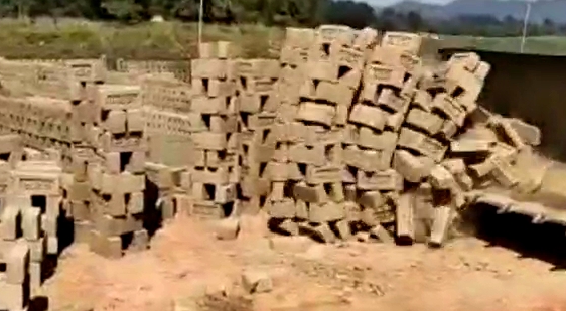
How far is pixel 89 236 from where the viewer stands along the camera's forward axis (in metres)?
8.90

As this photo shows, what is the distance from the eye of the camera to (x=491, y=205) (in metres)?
8.58

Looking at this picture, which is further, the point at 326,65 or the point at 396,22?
the point at 396,22

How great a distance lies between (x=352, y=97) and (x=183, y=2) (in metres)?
29.3

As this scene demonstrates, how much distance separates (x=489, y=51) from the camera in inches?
379

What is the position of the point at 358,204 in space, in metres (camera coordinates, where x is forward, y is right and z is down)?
(8.90, 0.64, 0.42)

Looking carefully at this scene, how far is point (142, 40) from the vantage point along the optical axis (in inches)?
1104

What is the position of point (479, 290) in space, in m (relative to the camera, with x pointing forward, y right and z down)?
(7.47, 1.40, 0.96)

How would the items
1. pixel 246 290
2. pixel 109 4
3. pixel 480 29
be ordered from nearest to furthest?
pixel 246 290 < pixel 480 29 < pixel 109 4

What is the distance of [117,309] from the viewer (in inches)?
283

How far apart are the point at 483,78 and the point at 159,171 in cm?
323

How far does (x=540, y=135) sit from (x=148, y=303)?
3793mm

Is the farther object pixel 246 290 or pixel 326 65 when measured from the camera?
pixel 326 65

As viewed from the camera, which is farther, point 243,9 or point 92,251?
point 243,9

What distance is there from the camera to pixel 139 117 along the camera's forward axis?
8.88 m

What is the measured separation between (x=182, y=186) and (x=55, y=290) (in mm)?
2600

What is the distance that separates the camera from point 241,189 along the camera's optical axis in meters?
9.98

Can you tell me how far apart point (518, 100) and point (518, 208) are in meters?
1.36

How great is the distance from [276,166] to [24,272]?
3.21m

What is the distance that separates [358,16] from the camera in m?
41.2

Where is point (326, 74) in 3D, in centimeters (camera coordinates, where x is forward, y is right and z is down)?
(902, 38, -70)

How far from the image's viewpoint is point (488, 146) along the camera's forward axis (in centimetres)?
887

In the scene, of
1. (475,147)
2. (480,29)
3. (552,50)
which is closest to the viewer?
(475,147)
